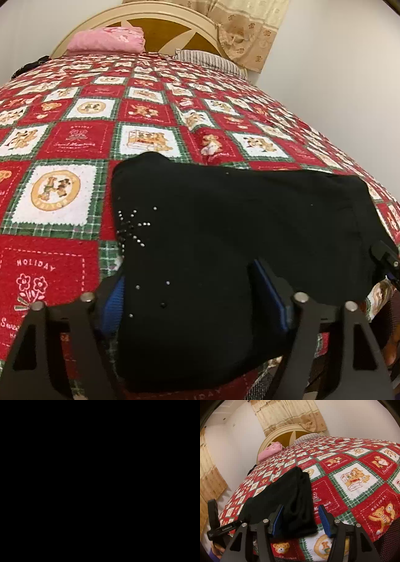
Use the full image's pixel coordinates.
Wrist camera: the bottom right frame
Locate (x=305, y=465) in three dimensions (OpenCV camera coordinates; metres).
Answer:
(0.018, -0.077, 0.290)

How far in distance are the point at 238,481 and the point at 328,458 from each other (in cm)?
217.8

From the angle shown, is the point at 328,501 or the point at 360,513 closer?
the point at 360,513

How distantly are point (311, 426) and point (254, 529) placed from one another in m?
1.99

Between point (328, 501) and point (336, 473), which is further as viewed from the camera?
point (336, 473)

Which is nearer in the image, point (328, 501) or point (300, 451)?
point (328, 501)

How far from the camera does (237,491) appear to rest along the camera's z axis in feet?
2.09

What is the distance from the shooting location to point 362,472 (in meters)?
0.12

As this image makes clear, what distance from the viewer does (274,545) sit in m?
0.12

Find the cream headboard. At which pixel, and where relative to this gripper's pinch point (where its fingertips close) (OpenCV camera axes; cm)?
[280, 432], offset (-49.1, -129.7, 132.7)

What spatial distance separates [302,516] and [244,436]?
247.7 centimetres

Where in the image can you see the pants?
(290, 499)

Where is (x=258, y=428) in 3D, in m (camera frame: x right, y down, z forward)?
(-1.080, -1.474, 1.350)

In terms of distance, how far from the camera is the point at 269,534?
2.37 inches

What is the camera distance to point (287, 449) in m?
1.19

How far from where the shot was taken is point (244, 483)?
0.72 meters

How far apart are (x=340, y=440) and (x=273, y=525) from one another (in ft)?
2.61

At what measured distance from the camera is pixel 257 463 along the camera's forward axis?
72.72 inches

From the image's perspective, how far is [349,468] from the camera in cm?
14.5
